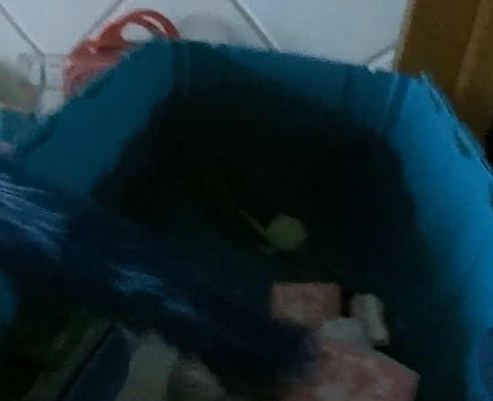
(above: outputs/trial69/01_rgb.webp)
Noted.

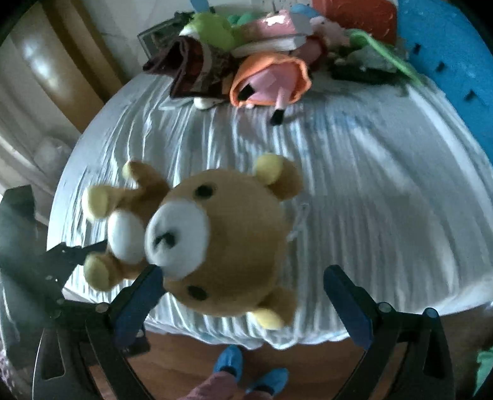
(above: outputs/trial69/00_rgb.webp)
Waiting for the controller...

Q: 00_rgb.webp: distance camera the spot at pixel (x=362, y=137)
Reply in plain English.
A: The spot at pixel (x=362, y=137) sits 0.232 m from the camera.
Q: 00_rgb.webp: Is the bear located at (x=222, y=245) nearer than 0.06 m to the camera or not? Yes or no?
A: No
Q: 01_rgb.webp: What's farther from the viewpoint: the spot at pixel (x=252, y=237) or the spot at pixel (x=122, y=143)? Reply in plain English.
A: Depth comparison of the spot at pixel (x=252, y=237) and the spot at pixel (x=122, y=143): the farther is the spot at pixel (x=252, y=237).
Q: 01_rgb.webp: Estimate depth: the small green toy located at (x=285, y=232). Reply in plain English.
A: The camera is separated from the small green toy located at (x=285, y=232) by 0.630 m.
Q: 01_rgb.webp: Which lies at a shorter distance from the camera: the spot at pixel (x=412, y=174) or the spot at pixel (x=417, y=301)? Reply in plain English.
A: The spot at pixel (x=412, y=174) and the spot at pixel (x=417, y=301) differ in depth, and the closer of them is the spot at pixel (x=417, y=301).
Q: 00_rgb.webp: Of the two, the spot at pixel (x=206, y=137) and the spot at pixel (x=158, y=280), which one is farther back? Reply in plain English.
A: Of the spot at pixel (x=206, y=137) and the spot at pixel (x=158, y=280), the more remote from the camera is the spot at pixel (x=206, y=137).
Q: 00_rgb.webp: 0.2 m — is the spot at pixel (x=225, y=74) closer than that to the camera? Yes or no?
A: No
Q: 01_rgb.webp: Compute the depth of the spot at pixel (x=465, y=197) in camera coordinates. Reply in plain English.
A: The z-distance from the camera to the spot at pixel (x=465, y=197) is 0.349 m.
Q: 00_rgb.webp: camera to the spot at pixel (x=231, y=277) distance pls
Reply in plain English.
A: The spot at pixel (x=231, y=277) is at a depth of 0.109 m.
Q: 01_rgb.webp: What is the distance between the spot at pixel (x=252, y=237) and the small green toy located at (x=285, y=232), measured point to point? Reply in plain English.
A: As the crow flies, the spot at pixel (x=252, y=237) to the small green toy located at (x=285, y=232) is 0.050 m.
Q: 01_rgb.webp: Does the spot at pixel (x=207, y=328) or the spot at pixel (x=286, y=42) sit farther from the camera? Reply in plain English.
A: Out of the spot at pixel (x=207, y=328) and the spot at pixel (x=286, y=42), the one further from the camera is the spot at pixel (x=286, y=42).
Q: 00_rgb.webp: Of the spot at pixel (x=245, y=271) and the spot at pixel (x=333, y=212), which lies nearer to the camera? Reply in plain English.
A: Between the spot at pixel (x=245, y=271) and the spot at pixel (x=333, y=212), the one that comes first in depth is the spot at pixel (x=245, y=271).
